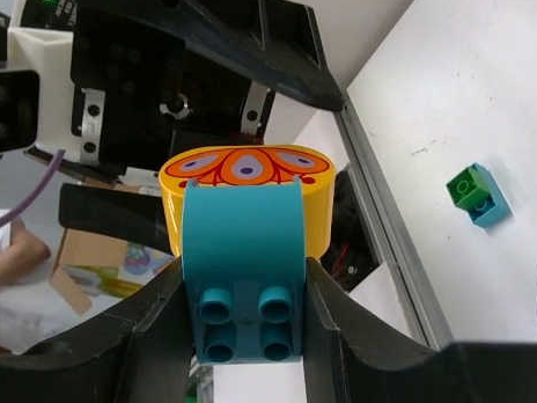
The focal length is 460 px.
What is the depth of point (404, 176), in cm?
61.5
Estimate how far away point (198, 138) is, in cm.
23.5
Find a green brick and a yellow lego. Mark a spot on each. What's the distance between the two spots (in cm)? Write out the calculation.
Green brick: at (469, 191), depth: about 46.2 cm
Yellow lego: at (216, 167), depth: about 16.4 cm
Gap in the image plane: about 22.5 cm
Depth gap = 46.2 - 16.4 = 29.8 cm
Distance = sqrt(gap in the image plane^2 + depth gap^2) = sqrt(22.5^2 + 29.8^2) = 37.3 cm
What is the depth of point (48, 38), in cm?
22.0
